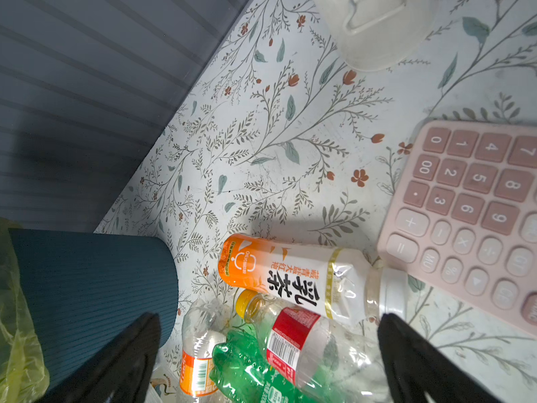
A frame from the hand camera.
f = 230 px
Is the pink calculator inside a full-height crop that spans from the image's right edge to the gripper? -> yes
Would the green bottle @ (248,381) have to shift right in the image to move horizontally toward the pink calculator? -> yes
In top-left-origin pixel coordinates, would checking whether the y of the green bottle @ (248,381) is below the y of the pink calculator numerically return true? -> no
